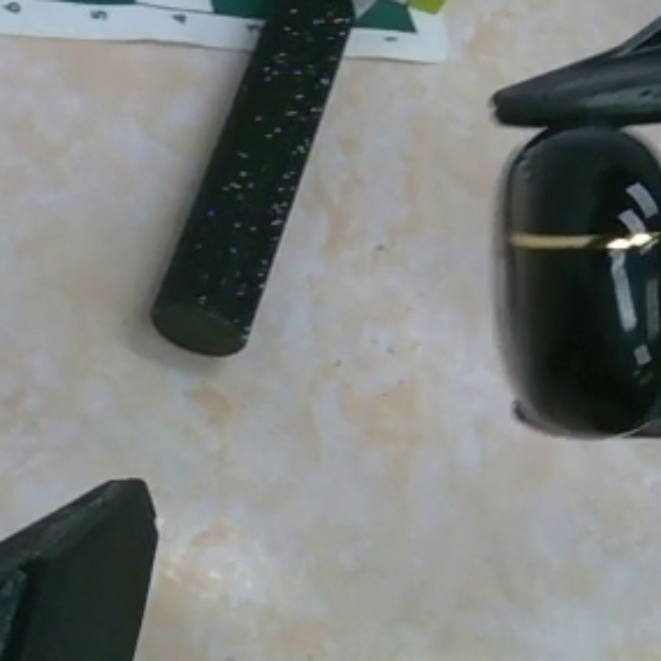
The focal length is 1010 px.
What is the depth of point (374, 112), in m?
0.50
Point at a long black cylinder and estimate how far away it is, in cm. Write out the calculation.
Position in the image: (223, 253)
Edge pixels: (213, 150), (301, 179)
Size in pixels = √((301 − 213)² + (179 − 150)²) = 93 px
Real size ≈ 3.8 cm
Distance from the camera = focal length × real size / size in pixels = 1010 × 3.8 / 93 = 41.3 cm
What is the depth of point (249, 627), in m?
0.38
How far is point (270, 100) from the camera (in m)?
0.43
